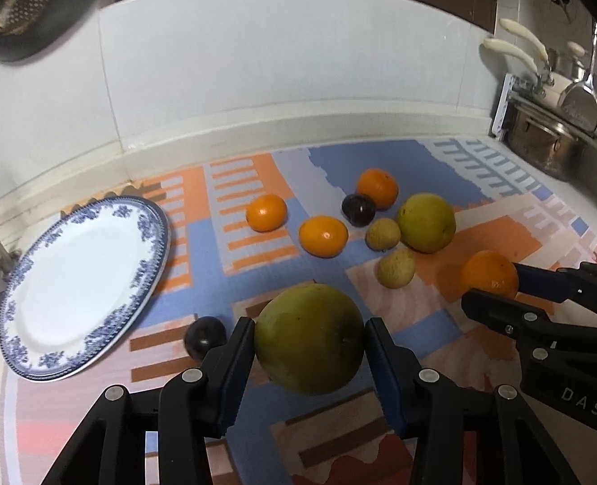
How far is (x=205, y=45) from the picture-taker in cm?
25.6

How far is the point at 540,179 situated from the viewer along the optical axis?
1.135ft

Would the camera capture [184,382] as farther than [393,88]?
No

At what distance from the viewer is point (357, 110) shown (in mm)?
379

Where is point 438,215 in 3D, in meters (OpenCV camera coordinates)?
(0.107, -0.021, 0.190)

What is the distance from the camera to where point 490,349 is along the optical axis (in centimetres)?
14.5

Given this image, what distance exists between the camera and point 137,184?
0.29m

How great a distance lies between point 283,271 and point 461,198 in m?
0.23

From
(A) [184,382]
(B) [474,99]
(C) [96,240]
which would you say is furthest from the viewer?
(B) [474,99]

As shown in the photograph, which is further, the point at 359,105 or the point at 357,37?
the point at 359,105

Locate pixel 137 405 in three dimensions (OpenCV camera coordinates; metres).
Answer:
(-0.050, 0.049, 0.062)

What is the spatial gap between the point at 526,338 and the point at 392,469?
9.3cm

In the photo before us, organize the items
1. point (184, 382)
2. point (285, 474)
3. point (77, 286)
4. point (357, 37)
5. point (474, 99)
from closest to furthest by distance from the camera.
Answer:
1. point (184, 382)
2. point (285, 474)
3. point (77, 286)
4. point (357, 37)
5. point (474, 99)

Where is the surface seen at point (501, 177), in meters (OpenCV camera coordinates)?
(0.316, -0.106, 0.337)

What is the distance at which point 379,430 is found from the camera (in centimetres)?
11.7

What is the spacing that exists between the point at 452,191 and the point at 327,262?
0.20m

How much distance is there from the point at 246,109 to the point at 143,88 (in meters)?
0.14

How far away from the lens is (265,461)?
10.7 cm

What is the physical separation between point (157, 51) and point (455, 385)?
1.266 feet

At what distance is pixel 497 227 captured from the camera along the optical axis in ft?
0.80

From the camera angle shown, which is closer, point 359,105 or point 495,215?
point 495,215

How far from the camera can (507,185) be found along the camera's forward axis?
0.32 meters

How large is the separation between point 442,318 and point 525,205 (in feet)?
0.86
